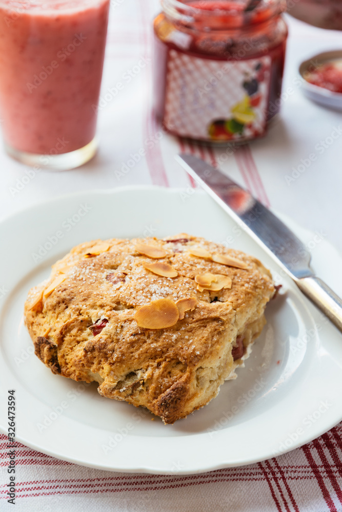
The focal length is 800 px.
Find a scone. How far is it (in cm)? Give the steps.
Position in the image: (149, 319)
Opposite edges: (26, 323), (262, 313)
Size in the image = √((262 − 26)² + (323 − 313)²) = 236 px
Physical size ≈ 10.0 cm
Depth = focal length × physical size ÷ size in the image = 800 × 10.0 ÷ 236 = 33.9 cm
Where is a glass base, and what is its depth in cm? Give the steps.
Position in the image: (56, 158)
Opposite edges: (13, 157), (94, 155)
Size in the image = √((94 − 13)² + (157 − 155)²) = 81 px
Physical size ≈ 4.7 cm
Depth = focal length × physical size ÷ size in the image = 800 × 4.7 ÷ 81 = 46.4 cm
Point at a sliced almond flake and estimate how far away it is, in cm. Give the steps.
Position in the image: (157, 314)
Opposite edges: (134, 319), (178, 310)
Size in the image = √((178 − 134)² + (319 − 310)²) = 45 px
Physical size ≈ 1.9 cm
Depth = focal length × physical size ÷ size in the image = 800 × 1.9 ÷ 45 = 33.8 cm
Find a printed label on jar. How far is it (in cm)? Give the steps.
Position in the image: (217, 97)
Opposite edges: (165, 93), (267, 101)
Size in the image = √((267 − 165)² + (101 − 93)²) = 102 px
Physical size ≈ 5.9 cm
Depth = focal length × physical size ÷ size in the image = 800 × 5.9 ÷ 102 = 46.3 cm
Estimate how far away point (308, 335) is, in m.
0.359
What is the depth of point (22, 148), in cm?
45.9
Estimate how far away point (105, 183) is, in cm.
46.0
